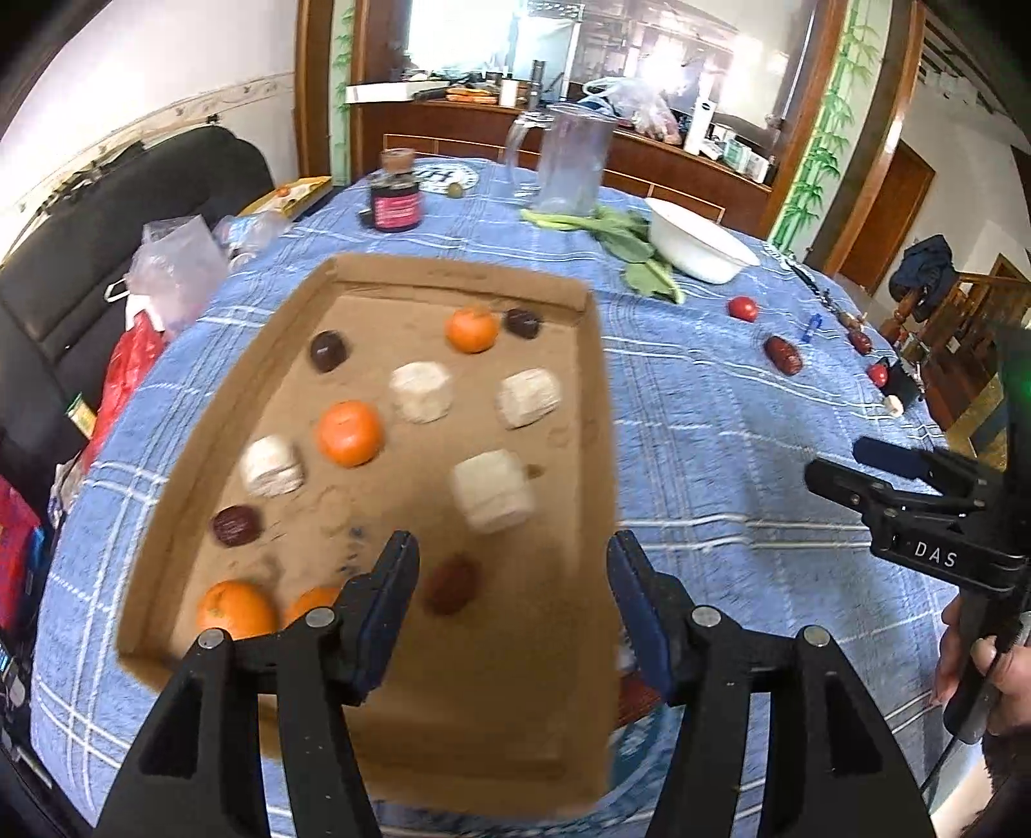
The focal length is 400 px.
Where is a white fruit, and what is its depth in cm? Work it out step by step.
Position in the image: (491, 493)
Opposite edges: (456, 503), (527, 480)
Size in the image = sqrt((527 - 456)^2 + (503 - 480)^2) = 75 px
True size ≈ 3.2 cm
Distance from the camera = focal length * true size / size in the image = 400 * 3.2 / 75 = 17.1 cm
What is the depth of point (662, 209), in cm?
40.8
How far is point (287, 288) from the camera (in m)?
0.28
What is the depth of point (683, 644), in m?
0.07
